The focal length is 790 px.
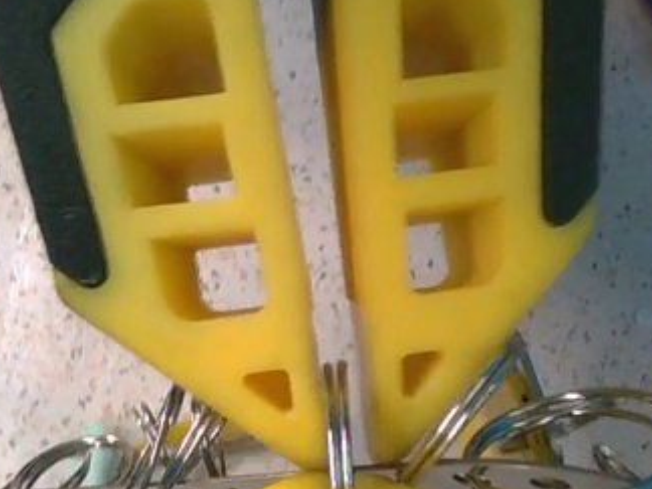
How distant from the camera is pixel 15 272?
264 mm

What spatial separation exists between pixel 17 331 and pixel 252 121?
20.7 centimetres

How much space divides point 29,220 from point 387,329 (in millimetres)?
214

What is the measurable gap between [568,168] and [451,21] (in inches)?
0.78

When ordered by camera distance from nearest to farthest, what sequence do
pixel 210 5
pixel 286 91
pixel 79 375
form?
1. pixel 210 5
2. pixel 79 375
3. pixel 286 91

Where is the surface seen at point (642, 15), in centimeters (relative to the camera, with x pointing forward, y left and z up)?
(30.8, -12.6, 9.1)

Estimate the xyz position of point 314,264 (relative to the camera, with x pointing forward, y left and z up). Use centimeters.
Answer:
(27.0, 0.4, -0.7)

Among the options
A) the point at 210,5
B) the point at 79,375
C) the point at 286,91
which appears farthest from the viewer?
the point at 286,91

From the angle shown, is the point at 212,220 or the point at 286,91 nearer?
the point at 212,220

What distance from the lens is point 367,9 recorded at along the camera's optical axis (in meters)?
0.075

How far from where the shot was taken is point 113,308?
82 mm

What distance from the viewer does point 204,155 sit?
84 millimetres

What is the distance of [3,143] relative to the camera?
27.8cm

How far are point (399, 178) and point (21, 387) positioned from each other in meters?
0.208

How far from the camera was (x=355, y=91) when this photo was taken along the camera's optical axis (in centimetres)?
7.8

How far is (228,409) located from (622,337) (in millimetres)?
213

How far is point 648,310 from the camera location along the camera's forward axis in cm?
27.1

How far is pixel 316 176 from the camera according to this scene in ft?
0.919

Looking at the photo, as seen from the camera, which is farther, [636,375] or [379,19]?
[636,375]

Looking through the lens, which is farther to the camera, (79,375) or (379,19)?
(79,375)

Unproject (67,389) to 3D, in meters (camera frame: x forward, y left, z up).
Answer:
(0.253, 0.083, -0.046)

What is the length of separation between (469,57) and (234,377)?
4.3cm

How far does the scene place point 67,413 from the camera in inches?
9.89
